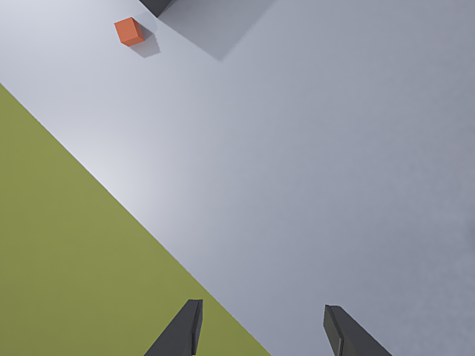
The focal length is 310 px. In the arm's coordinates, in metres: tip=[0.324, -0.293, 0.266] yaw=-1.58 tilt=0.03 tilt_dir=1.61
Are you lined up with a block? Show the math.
Block: at (129, 32)
Spot straight below the gripper: (255, 168)
Gap right in the picture: about -0.150 m
Gap up in the picture: about 0.155 m
Picture right, in the arm's axes = (cos(yaw), sin(yaw)) = (cos(-1.58), sin(-1.58)) = (-0.009, -1.000)
Picture up, in the arm's axes = (-sin(yaw), cos(yaw)) = (1.000, -0.009)
Move = gap right * picture right + gap up * picture up = -0.150 * (-0.009, -1.000) + 0.155 * (1.000, -0.009) = (0.156, 0.149) m
New position = tip + move = (0.324, -0.293) + (0.156, 0.149) = (0.480, -0.144) m
Length of the move = sqrt(0.156^2 + 0.149^2) = 0.216 m
Lined up (within 0.02 m)? 0.216 >= 0.02, so no
